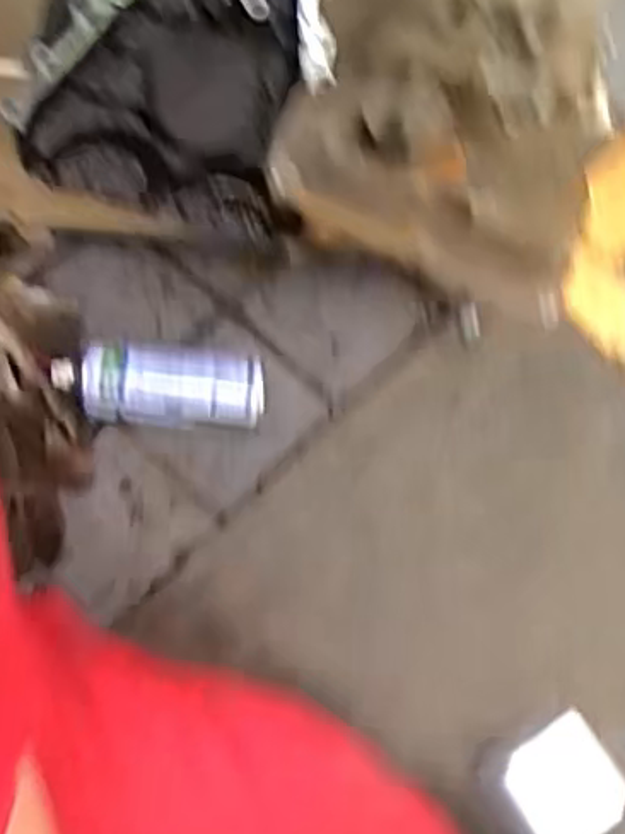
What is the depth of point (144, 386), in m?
0.876
